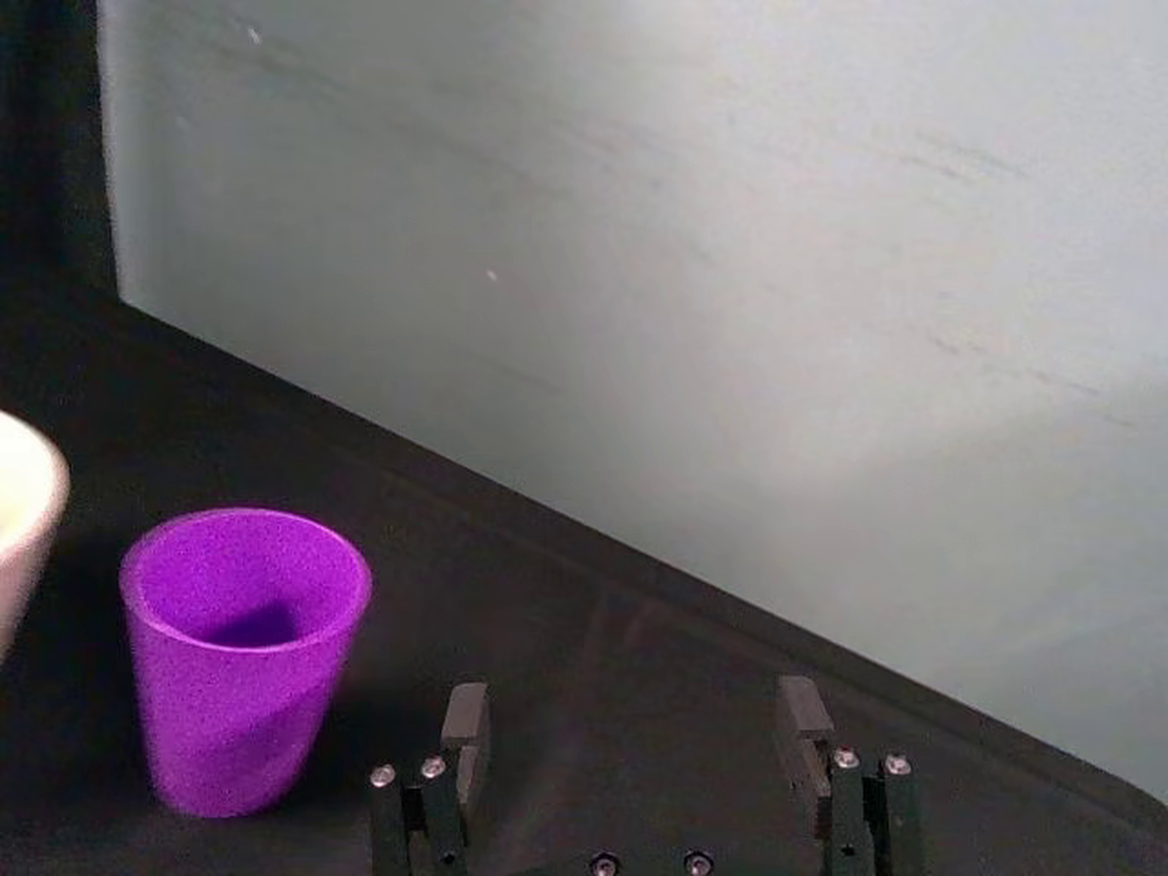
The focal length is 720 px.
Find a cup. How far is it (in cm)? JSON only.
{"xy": [245, 597], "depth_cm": 24.0}
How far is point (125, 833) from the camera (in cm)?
22.1
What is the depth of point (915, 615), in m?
0.71
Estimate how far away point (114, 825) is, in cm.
22.2
